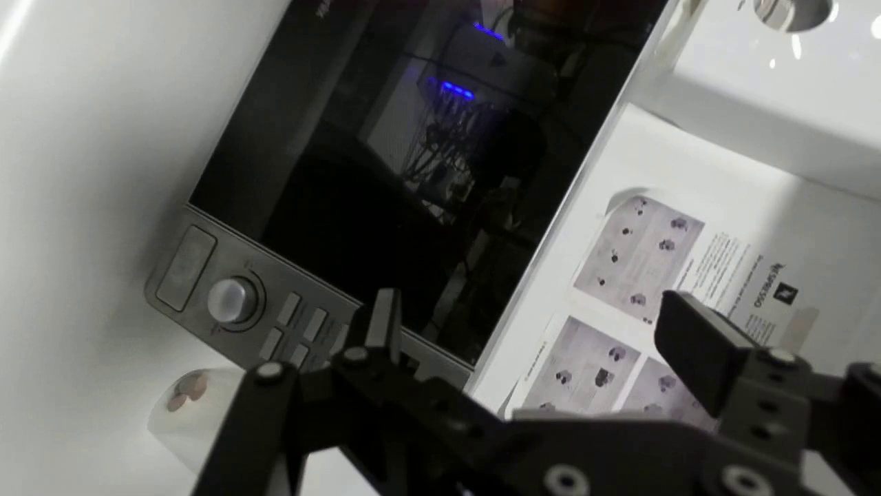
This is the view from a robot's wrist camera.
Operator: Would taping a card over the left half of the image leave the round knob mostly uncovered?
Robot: No
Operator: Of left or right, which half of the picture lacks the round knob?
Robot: Right
